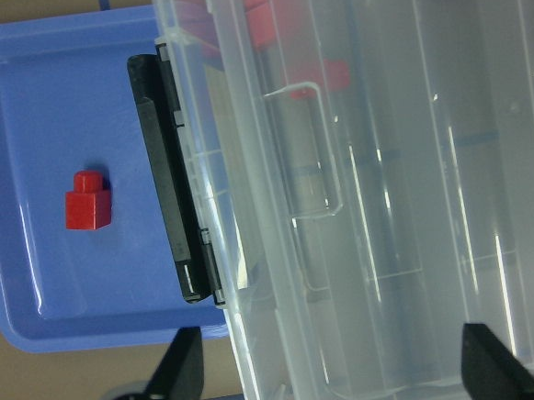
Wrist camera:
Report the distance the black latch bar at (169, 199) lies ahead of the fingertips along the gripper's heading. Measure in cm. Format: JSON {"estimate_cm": 13.9}
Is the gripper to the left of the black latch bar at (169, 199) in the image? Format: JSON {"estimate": false}
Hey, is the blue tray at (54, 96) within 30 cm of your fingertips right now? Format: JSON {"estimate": false}
